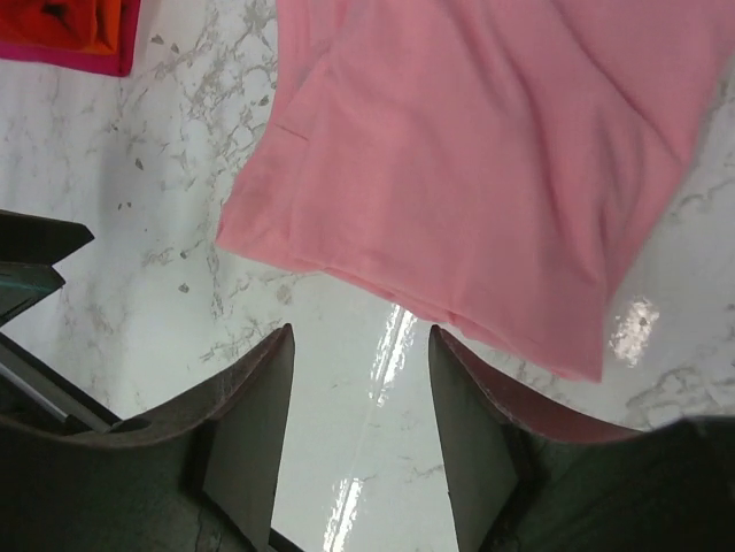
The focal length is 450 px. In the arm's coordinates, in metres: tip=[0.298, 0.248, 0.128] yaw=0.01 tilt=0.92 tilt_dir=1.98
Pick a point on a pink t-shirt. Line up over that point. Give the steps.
Pink t-shirt: at (476, 160)
Spot straight below the gripper: (445, 308)
Gap right in the image ~ 0.017 m
Gap up in the image ~ 0.074 m
Image right, in the arm's axes = (cos(yaw), sin(yaw)) = (cos(0.01), sin(0.01)) = (1.000, 0.010)
Image up, in the arm's axes = (-sin(yaw), cos(yaw)) = (-0.010, 1.000)
Move = gap right * image right + gap up * image up = 0.017 * (1.000, 0.010) + 0.074 * (-0.010, 1.000) = (0.016, 0.074) m
Goal = tip + move = (0.298, 0.248) + (0.016, 0.074) = (0.314, 0.322) m
Length of the move = sqrt(0.016**2 + 0.074**2) = 0.076 m
Lined up to begin with (within 0.02 m)? 0.076 >= 0.02, so no
